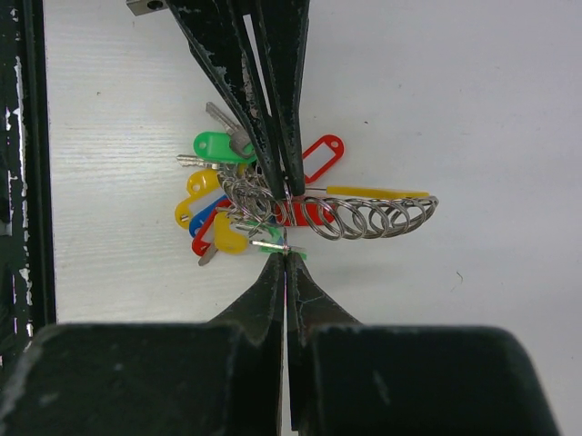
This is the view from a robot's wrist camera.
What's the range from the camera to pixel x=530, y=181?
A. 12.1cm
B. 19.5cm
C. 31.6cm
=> C
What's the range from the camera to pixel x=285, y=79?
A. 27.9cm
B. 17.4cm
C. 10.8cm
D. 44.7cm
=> C
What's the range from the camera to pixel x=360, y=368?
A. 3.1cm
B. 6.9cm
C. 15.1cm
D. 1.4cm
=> A
